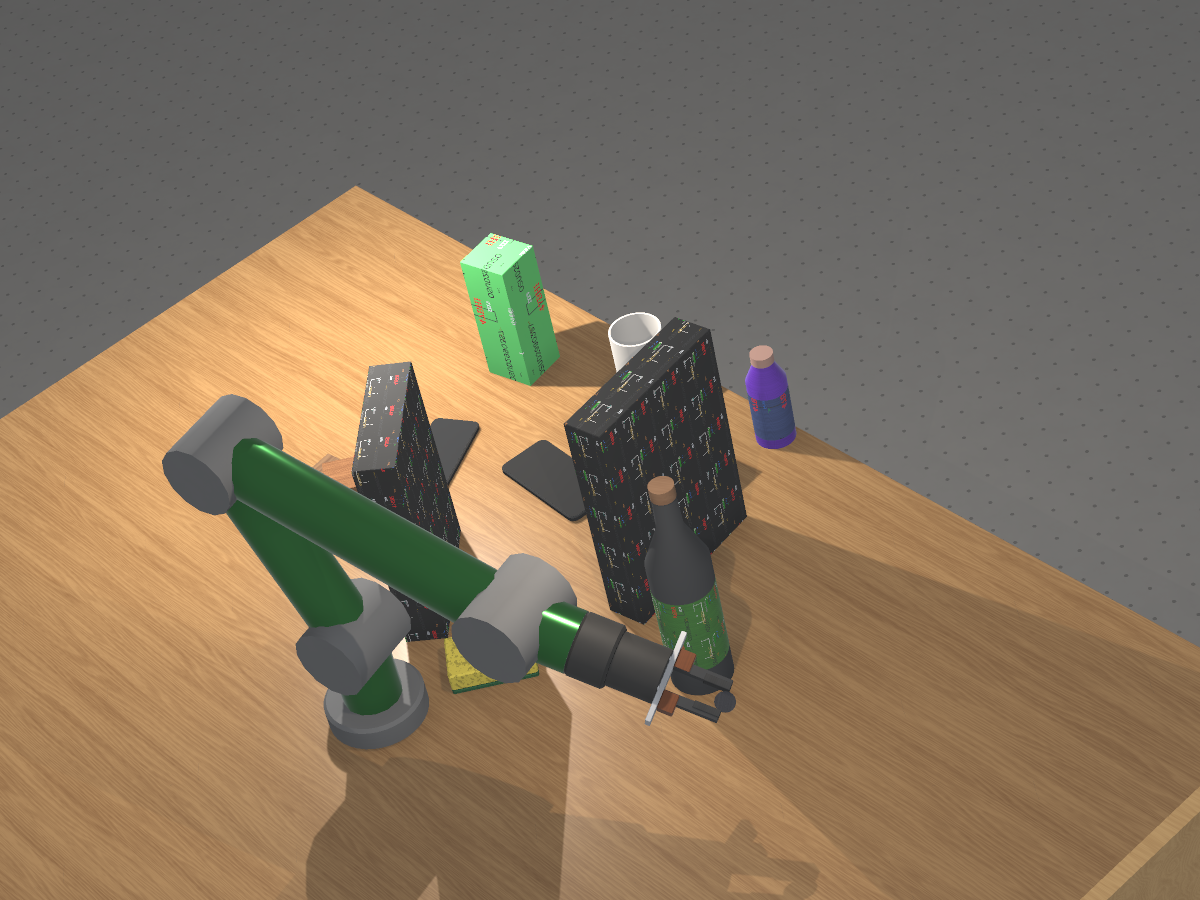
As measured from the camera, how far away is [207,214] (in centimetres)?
515.2

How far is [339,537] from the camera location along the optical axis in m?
2.871

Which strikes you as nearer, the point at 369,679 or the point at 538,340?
the point at 369,679

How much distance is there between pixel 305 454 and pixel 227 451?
632 millimetres

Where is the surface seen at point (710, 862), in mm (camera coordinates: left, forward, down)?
(-121, 2923, 453)

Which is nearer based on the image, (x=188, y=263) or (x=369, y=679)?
(x=369, y=679)

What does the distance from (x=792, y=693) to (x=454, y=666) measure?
40.8 cm

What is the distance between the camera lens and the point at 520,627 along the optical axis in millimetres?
2749

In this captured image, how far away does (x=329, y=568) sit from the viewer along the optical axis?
304.0 centimetres

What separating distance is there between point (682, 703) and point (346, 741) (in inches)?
21.43

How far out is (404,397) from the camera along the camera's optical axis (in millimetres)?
3170

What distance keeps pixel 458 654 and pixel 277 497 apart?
15.24 inches

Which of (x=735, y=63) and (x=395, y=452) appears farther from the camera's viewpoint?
(x=735, y=63)

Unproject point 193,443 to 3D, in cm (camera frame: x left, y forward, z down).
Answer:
(44.9, 294.3, -0.7)

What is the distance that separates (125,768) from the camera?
319.3cm

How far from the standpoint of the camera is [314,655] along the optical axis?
307.4 centimetres

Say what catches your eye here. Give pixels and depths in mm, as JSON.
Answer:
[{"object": "box", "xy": [404, 471], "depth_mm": 3121}]

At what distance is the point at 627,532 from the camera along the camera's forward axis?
3.125 meters
